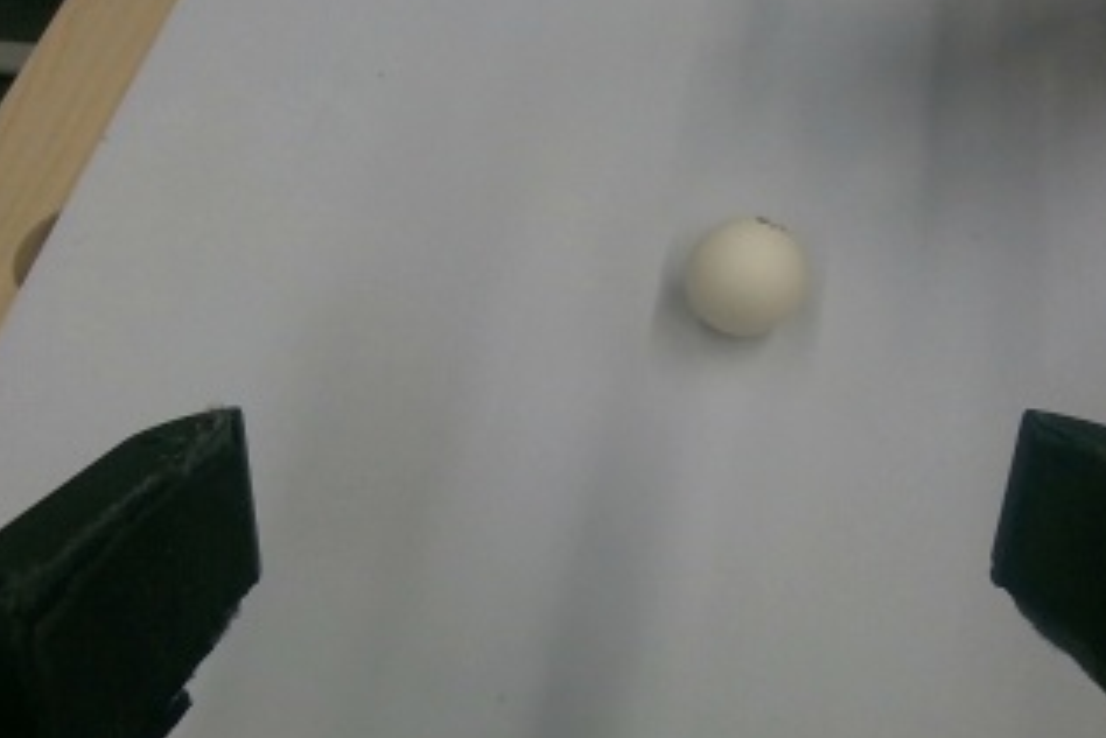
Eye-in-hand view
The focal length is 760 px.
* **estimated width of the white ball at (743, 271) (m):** 0.039
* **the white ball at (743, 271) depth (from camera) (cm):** 24.0
